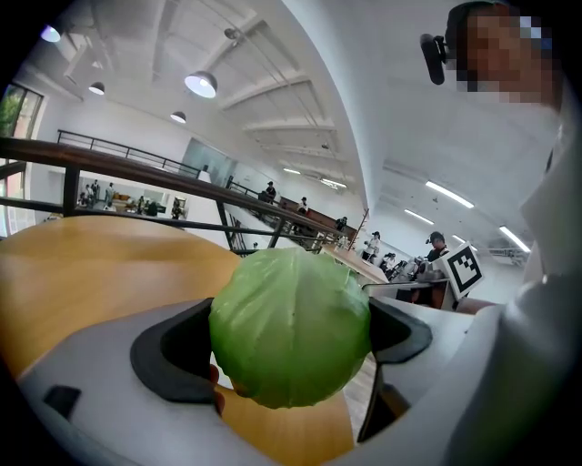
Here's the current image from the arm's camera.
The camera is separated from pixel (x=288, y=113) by 370cm.
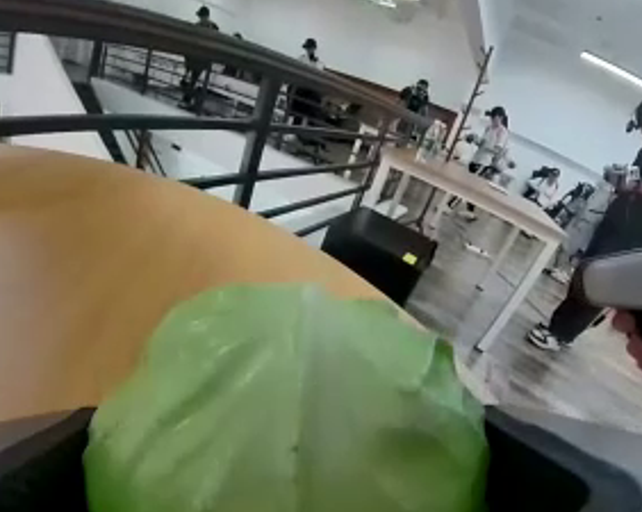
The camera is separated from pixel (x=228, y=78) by 459cm.
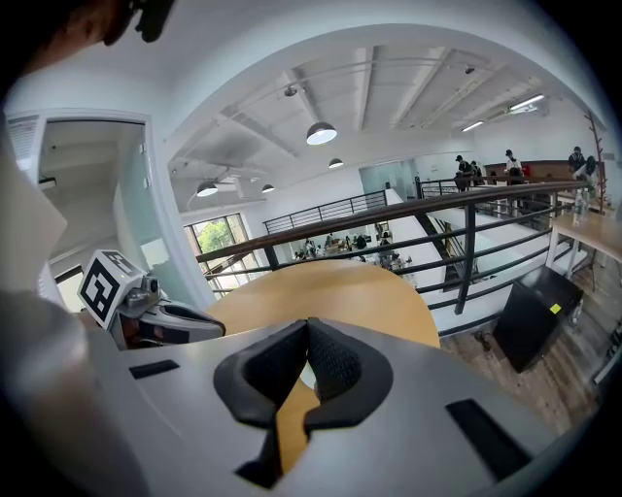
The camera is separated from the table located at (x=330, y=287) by 61cm.
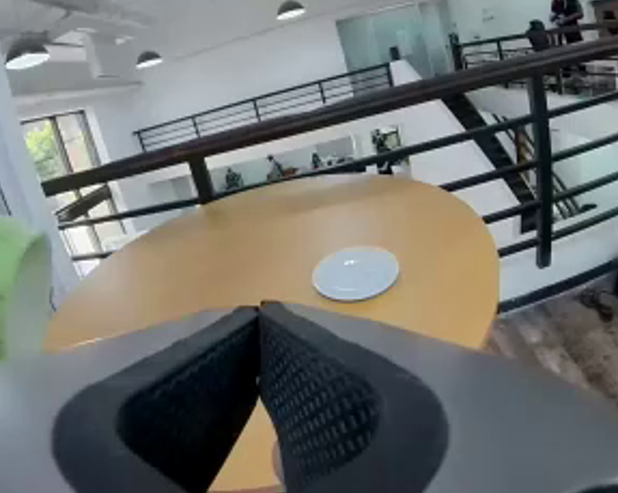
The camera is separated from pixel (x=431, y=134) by 472cm.
